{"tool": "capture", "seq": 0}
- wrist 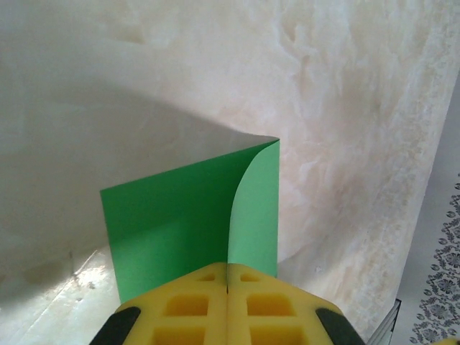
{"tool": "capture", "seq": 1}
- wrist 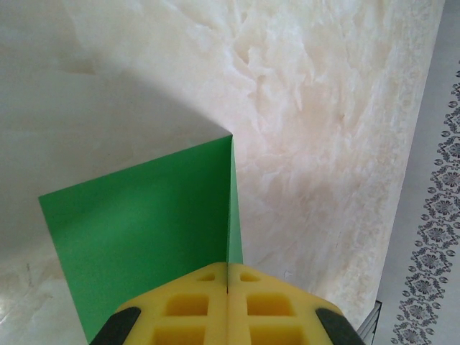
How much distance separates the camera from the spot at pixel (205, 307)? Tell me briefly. Maybe 7.2 centimetres.
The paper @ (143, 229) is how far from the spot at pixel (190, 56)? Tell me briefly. That's roughly 8.1 centimetres.
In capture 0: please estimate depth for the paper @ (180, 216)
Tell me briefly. 11.6 centimetres from the camera.
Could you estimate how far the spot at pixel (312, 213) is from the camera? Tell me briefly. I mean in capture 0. That's 20.4 centimetres.
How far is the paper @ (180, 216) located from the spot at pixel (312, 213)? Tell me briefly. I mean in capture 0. Looks like 12.0 centimetres.
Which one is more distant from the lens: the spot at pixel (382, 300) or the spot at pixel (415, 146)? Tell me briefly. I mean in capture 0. The spot at pixel (382, 300) is further away.
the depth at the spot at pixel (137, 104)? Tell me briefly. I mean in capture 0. I'd say 9.3 centimetres.
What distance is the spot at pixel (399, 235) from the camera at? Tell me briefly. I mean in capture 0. It's 46.3 centimetres away.
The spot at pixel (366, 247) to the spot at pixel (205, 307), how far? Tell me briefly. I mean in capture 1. About 44.1 centimetres.
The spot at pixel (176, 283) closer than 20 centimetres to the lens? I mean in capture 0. Yep.
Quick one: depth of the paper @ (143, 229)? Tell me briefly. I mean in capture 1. Looks like 12.7 centimetres.
